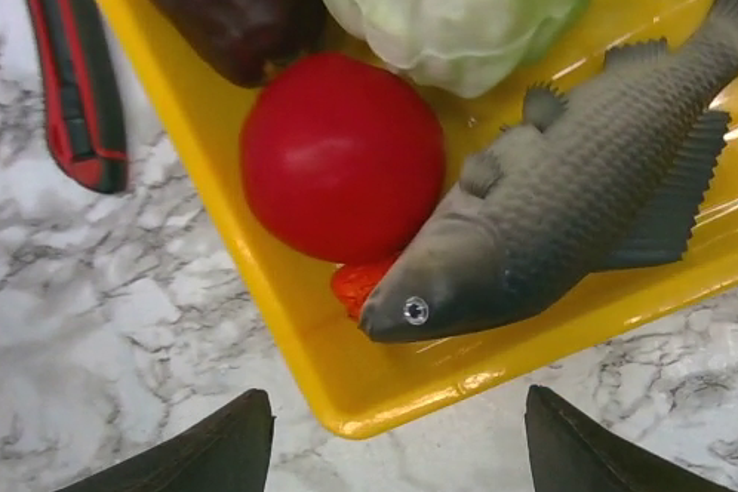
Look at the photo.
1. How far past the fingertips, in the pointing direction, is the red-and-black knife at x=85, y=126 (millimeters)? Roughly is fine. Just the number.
182
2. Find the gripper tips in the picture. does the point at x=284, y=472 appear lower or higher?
lower
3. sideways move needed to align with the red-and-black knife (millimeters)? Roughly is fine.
left 160
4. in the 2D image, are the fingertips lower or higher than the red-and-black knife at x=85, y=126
lower
